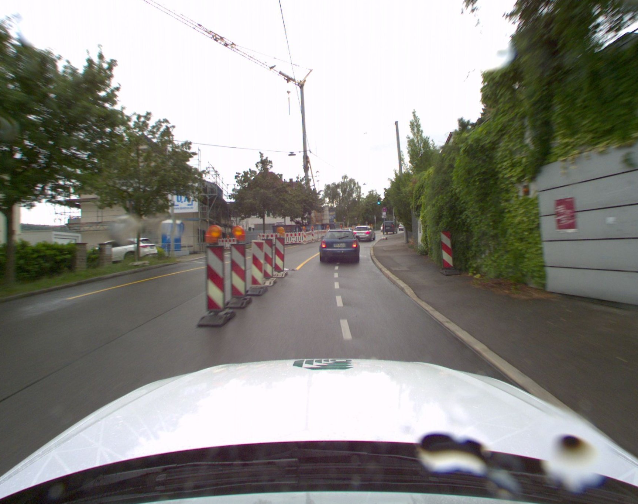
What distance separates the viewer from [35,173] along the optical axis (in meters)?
10.3

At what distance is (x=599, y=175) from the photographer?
5521 millimetres

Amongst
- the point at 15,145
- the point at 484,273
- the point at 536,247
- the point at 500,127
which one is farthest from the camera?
the point at 15,145

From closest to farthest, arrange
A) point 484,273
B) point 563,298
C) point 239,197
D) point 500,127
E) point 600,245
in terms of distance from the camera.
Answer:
point 600,245, point 563,298, point 500,127, point 484,273, point 239,197

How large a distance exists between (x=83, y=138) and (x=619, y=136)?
38.9 ft

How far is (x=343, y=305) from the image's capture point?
703cm

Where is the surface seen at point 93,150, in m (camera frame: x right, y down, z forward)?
(-6.34, -2.84, 9.86)

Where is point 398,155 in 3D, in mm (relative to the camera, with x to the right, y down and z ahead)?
(5557, -6742, 24657)

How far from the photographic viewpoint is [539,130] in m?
6.56

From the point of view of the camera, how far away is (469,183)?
867 cm

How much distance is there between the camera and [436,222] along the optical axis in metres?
10.7

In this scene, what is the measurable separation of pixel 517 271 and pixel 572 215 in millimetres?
1952

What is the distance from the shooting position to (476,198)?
27.7 feet

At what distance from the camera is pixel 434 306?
21.9ft

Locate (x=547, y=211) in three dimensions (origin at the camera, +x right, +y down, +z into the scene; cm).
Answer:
(428, -77, 667)

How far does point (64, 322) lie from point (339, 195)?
7051 centimetres

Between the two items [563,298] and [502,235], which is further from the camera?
[502,235]

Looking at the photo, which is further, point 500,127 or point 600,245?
point 500,127

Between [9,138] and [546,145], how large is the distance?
517 inches

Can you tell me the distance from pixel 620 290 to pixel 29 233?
2601 cm

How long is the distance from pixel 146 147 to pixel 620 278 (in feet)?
54.9

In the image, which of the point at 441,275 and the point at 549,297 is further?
the point at 441,275

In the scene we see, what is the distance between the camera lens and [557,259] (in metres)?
6.54
